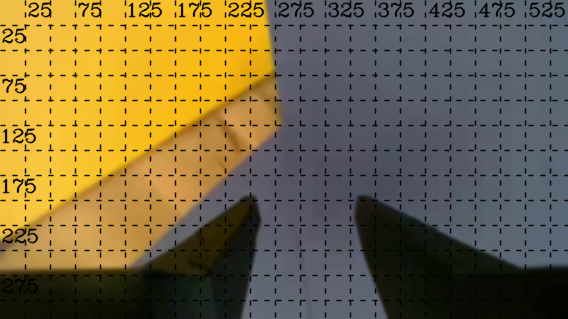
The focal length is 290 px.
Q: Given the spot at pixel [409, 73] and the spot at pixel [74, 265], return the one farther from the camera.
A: The spot at pixel [74, 265] is the more distant one.
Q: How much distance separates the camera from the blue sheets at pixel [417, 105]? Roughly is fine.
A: Somewhere near 11 centimetres.
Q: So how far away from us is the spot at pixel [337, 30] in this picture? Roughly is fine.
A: That's 11 centimetres.
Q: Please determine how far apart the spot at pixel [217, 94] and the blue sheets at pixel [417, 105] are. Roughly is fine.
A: It's about 8 centimetres.
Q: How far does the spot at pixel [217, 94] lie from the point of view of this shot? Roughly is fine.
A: It's about 12 centimetres away.
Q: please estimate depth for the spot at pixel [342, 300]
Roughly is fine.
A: I'd say 12 centimetres.
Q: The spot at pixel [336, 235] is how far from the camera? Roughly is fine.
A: Close to 12 centimetres.
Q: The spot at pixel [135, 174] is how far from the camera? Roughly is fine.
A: Close to 13 centimetres.
